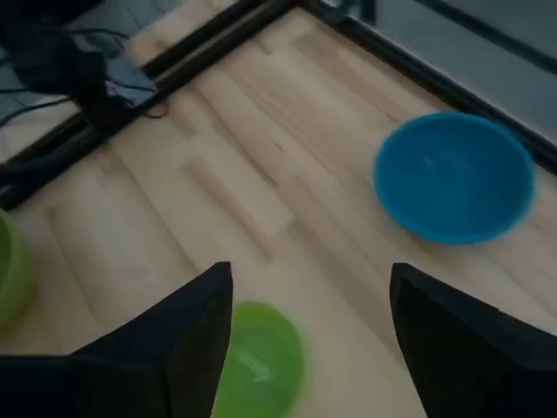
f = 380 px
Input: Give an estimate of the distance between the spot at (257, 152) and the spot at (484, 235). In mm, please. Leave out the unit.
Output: 302
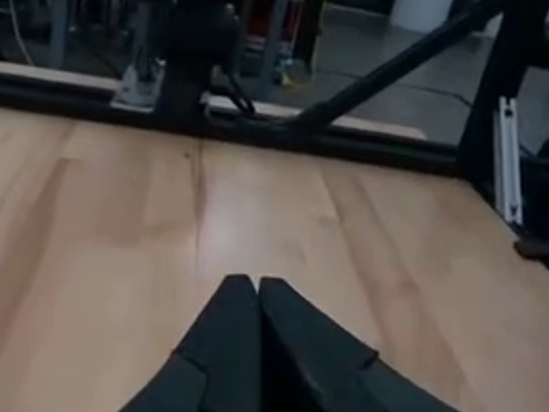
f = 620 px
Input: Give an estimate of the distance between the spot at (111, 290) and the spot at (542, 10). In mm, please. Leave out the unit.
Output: 565
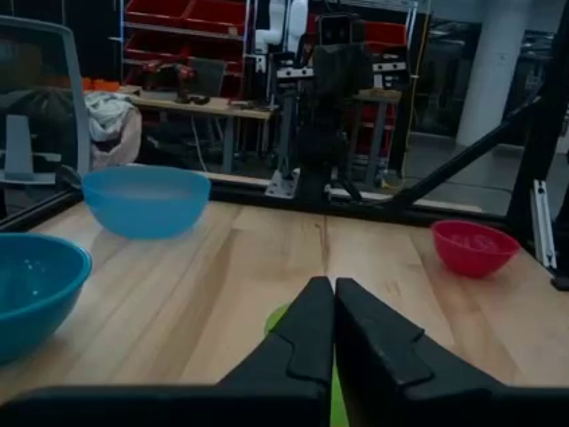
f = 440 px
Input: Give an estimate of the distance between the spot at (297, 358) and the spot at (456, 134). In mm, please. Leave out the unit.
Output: 5206
